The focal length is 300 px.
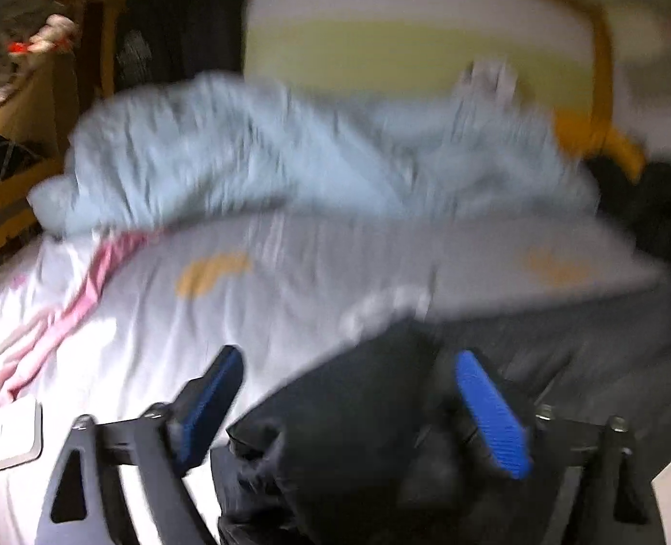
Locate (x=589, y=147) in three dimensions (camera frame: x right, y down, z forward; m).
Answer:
(0.889, -0.438, 0.686)

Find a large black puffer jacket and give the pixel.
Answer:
(568, 346)

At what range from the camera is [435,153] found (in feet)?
1.943

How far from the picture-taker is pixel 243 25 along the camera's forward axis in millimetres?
681

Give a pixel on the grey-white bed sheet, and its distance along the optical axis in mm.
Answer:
[264,293], 390 mm

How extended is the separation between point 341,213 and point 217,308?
1.151 feet

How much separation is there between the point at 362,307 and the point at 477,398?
11.13 inches

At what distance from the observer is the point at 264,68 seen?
0.771 meters

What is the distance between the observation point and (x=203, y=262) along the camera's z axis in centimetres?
46.3

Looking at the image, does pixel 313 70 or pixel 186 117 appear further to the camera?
pixel 313 70

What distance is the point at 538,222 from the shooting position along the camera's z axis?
1.889 ft

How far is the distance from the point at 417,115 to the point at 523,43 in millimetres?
731

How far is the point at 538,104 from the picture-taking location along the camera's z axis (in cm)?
80.6

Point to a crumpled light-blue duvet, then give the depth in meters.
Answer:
[302, 153], 0.566 meters

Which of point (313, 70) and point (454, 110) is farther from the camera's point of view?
point (313, 70)

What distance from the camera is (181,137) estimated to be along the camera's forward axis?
1.667 ft

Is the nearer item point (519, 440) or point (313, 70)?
point (519, 440)

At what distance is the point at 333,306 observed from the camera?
1.226ft

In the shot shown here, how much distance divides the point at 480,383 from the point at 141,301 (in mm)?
437

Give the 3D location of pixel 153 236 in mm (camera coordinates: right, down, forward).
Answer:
(-386, -75, 543)
